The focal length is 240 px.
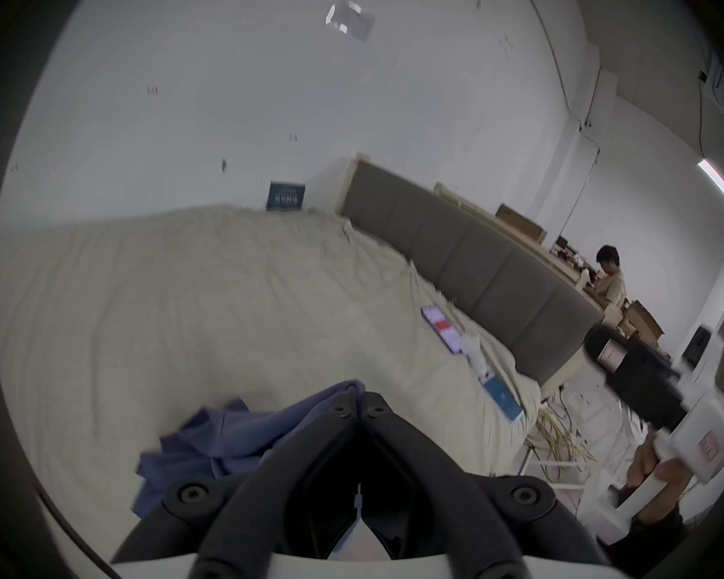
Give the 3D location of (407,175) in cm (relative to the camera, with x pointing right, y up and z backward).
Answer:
(28.7, 72.1, -140.7)

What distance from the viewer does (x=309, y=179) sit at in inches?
41.52

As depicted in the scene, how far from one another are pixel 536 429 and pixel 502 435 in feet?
3.968

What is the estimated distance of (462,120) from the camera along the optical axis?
52.80 inches

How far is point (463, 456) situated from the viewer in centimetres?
37.1

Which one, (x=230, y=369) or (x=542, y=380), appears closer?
(x=230, y=369)

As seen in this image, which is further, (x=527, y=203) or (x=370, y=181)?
(x=527, y=203)

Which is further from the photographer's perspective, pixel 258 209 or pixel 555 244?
pixel 555 244

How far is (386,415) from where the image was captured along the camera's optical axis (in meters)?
0.085

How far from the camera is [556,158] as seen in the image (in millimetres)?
2842

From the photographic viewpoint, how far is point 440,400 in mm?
465

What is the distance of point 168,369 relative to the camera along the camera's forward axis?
0.298 metres

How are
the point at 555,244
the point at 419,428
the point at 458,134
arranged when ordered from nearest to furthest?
1. the point at 419,428
2. the point at 458,134
3. the point at 555,244

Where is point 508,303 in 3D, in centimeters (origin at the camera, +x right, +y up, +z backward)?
(42.0, -4.1, -61.7)

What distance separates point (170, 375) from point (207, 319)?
14.3 centimetres

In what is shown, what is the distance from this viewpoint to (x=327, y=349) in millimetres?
474

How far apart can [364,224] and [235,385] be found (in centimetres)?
84.5

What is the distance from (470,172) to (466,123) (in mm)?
487

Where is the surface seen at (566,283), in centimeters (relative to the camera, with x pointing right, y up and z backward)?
(54.2, 1.5, -49.5)

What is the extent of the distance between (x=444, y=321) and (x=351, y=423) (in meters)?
0.652

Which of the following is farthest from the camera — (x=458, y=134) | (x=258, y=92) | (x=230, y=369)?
(x=458, y=134)

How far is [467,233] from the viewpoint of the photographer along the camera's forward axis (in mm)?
693

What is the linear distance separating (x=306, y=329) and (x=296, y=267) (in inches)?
9.22
